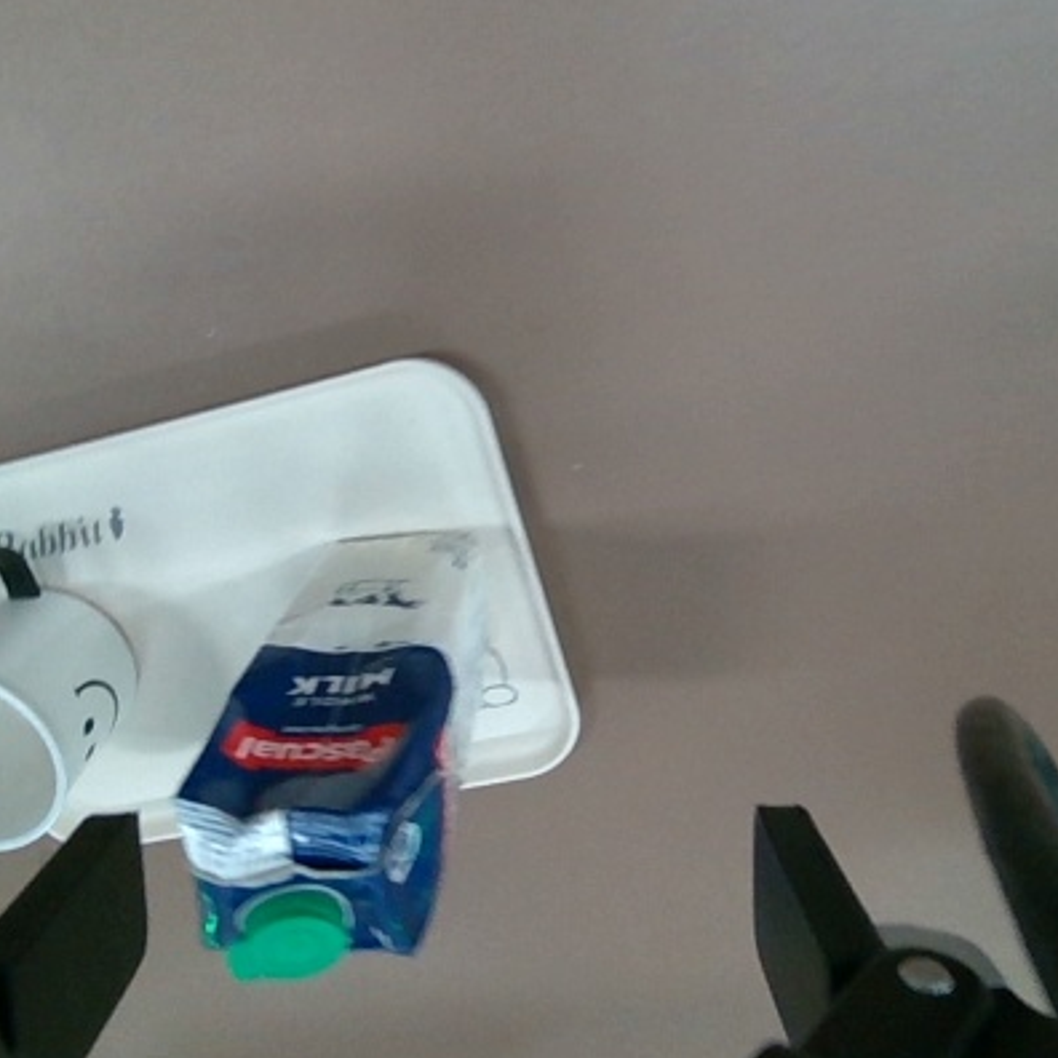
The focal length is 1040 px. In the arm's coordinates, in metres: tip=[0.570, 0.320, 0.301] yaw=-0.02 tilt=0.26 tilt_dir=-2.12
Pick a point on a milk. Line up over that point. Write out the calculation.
Milk: at (327, 778)
Where the gripper would land: (578, 347)
Error right in the image ≈ -0.062 m
Error up in the image ≈ -0.085 m
Image right, in the arm's axes = (cos(yaw), sin(yaw)) = (cos(-0.02), sin(-0.02)) = (1.000, -0.020)
Image up, in the arm's axes = (-sin(yaw), cos(yaw)) = (0.020, 1.000)
Move = error right × image right + error up × image up = -0.062 × (1.000, -0.020) + (-0.085) × (0.020, 1.000) = (-0.064, -0.084) m
Target = tip + move = (0.570, 0.320) + (-0.064, -0.084) = (0.506, 0.236) m
Distance to move = √((-0.064)² + (-0.084)²) = 0.106 m
Lined up before the move (within 0.02 m)? 0.106 ≥ 0.02, so no
